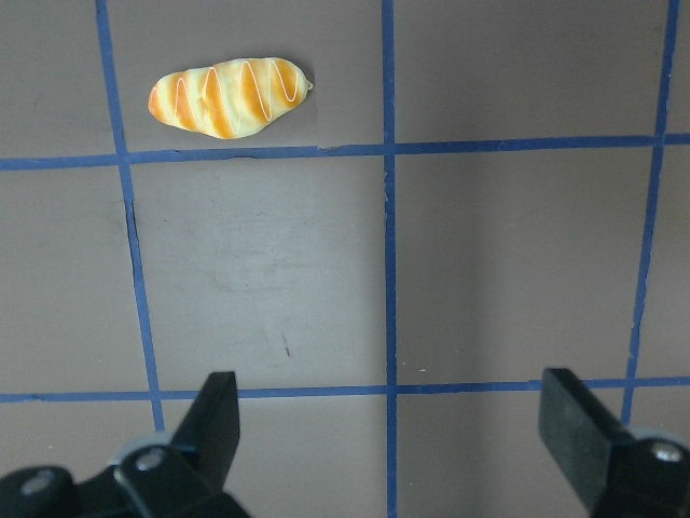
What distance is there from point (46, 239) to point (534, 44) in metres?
0.47

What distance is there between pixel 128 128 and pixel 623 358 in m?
0.52

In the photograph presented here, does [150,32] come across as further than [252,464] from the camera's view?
No

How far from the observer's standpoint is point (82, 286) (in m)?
0.49

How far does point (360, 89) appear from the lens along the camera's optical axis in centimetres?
43.8

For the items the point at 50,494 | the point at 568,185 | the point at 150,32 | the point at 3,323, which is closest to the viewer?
the point at 50,494

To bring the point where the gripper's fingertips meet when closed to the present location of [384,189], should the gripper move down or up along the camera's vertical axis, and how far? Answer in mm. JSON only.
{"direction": "up", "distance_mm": 100}

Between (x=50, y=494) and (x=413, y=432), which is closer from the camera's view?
(x=50, y=494)

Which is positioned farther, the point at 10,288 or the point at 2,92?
the point at 10,288

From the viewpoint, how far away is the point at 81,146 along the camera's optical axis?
0.45 meters

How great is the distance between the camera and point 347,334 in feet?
1.63

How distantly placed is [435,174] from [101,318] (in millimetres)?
350

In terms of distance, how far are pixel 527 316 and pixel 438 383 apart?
0.365ft

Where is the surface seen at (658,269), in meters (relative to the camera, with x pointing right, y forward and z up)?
(0.290, 0.479, -0.011)

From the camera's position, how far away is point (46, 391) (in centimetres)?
51.6

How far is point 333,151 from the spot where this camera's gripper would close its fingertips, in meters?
0.32

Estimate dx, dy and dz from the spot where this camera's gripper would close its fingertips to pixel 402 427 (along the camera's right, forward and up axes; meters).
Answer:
(0.039, 0.365, -0.139)

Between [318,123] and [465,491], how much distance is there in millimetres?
413

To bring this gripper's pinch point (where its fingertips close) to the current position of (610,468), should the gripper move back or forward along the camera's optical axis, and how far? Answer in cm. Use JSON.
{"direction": "back", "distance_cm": 5.3}

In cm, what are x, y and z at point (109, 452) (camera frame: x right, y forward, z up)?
(-26.0, 53.4, -20.8)

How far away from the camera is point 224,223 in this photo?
470 millimetres

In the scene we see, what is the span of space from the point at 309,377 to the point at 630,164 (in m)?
0.36

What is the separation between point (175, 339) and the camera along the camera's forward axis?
500 millimetres

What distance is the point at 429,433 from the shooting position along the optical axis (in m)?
0.53

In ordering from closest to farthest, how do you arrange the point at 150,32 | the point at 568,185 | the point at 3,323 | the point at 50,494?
the point at 50,494 → the point at 150,32 → the point at 568,185 → the point at 3,323

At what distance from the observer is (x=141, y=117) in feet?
1.46

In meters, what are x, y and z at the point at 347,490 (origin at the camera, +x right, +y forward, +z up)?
(-0.007, 0.545, -0.252)
